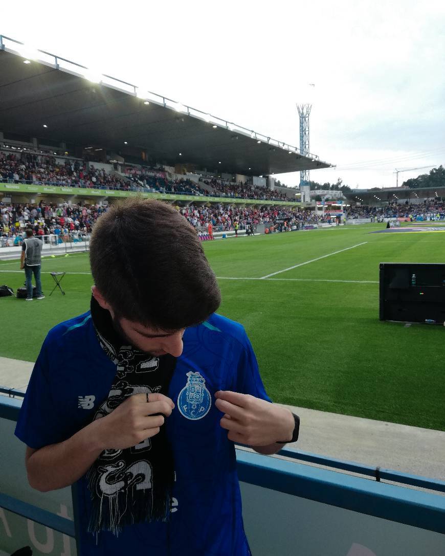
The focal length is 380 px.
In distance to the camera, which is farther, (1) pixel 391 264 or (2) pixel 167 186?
(2) pixel 167 186

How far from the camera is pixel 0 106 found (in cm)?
3036

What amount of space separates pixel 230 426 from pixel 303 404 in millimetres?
3346

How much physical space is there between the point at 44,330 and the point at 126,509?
283 inches

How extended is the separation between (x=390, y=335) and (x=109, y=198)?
4139 cm

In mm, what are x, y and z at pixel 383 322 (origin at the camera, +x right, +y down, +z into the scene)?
(2973, 822, 7090)

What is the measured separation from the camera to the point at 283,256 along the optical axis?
19.0 meters

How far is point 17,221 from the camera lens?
29500mm

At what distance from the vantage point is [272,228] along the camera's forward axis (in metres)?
50.0

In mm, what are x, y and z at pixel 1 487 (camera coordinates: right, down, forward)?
(-1275, 1209, 2211)

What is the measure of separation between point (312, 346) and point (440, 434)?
260cm

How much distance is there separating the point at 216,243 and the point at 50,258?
12345 mm

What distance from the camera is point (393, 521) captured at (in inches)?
47.7

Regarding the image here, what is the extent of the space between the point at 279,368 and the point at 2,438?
3.64m

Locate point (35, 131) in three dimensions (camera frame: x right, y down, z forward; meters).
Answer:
(-18.78, -14.71, 38.44)

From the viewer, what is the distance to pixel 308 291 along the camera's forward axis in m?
10.3

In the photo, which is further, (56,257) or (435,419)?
(56,257)

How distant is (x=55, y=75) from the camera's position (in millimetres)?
25422

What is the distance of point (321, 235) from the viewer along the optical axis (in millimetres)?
35906

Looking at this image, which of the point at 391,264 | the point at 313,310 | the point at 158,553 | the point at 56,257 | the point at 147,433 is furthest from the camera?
the point at 56,257

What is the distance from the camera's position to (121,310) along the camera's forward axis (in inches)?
36.0

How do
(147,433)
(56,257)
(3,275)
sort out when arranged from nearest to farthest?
(147,433)
(3,275)
(56,257)

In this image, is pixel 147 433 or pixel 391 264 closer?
pixel 147 433
